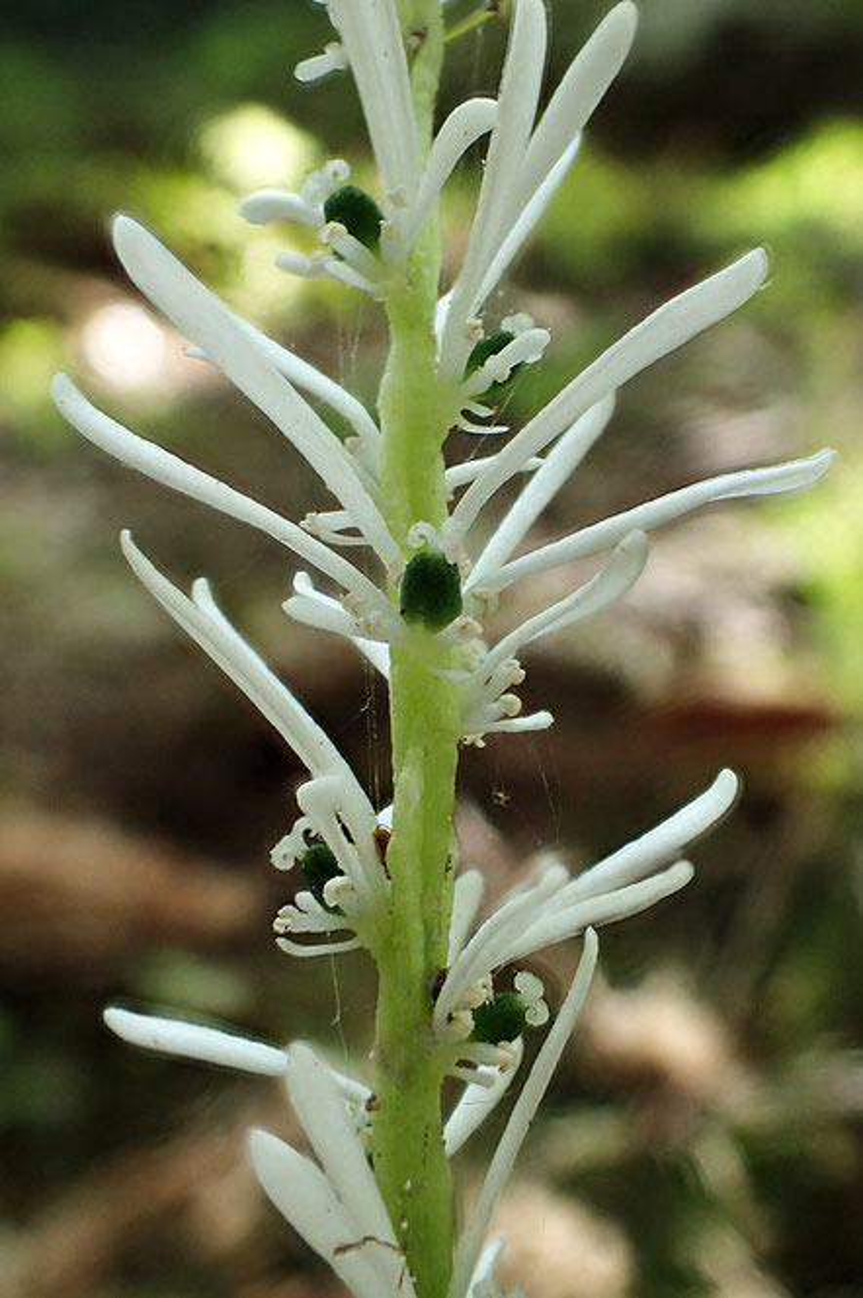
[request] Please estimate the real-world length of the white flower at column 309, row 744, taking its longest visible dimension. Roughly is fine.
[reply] I'd say 12 millimeters.
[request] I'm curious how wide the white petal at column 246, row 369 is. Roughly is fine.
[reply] Somewhere near 1 millimeter.
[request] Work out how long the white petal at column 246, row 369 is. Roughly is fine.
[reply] I'd say 11 millimeters.
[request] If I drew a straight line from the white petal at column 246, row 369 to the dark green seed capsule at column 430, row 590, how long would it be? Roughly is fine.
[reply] ~7 millimeters
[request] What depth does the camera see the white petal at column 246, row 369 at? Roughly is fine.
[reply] I'd say 53 millimeters.
